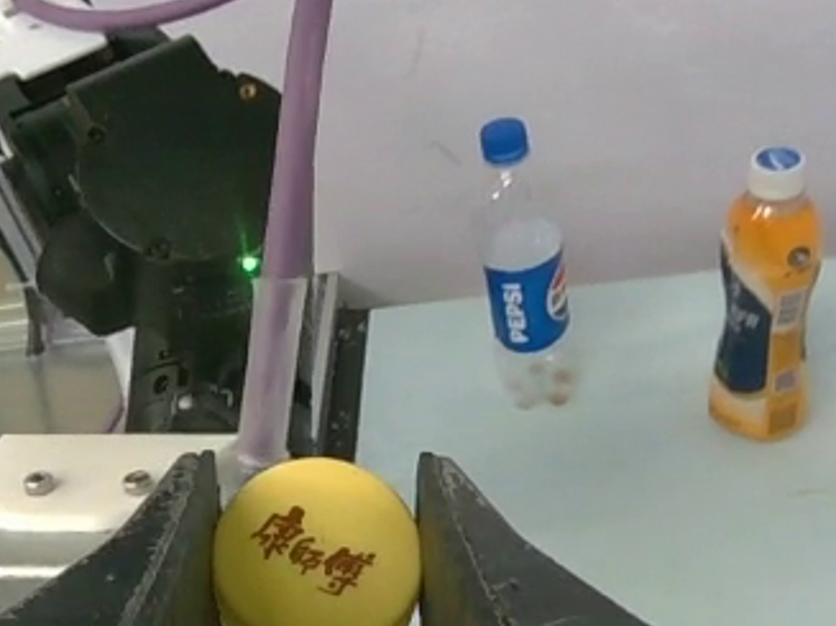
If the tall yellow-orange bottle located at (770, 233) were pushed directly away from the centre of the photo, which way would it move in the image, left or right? right
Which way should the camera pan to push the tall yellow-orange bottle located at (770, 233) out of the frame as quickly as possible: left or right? left
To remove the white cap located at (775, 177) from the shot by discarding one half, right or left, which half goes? right
